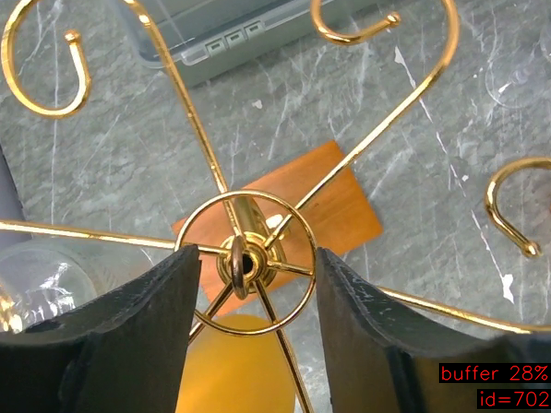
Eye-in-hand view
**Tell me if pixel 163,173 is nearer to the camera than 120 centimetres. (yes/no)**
yes

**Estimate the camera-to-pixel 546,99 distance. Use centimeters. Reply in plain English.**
Somewhere near 46.3 centimetres.

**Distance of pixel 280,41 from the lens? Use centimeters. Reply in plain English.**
Pixel 280,41 sits about 45.8 centimetres away.

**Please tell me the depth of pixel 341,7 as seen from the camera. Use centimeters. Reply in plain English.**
Pixel 341,7 sits about 43.4 centimetres away.

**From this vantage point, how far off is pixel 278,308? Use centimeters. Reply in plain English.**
Around 47.0 centimetres.

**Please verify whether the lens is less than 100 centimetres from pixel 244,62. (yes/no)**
yes

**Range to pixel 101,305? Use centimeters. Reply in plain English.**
Looks like 8.8 centimetres.

